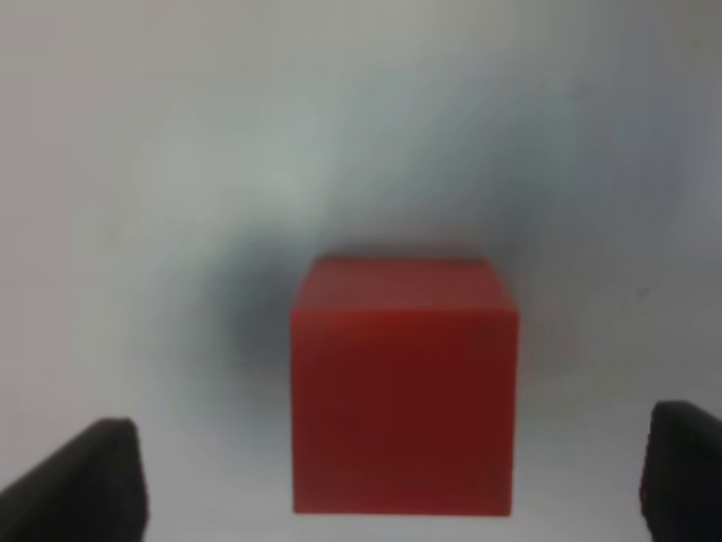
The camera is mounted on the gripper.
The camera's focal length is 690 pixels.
In camera coordinates, the red cube at (402,384) has a depth of 12 centimetres.
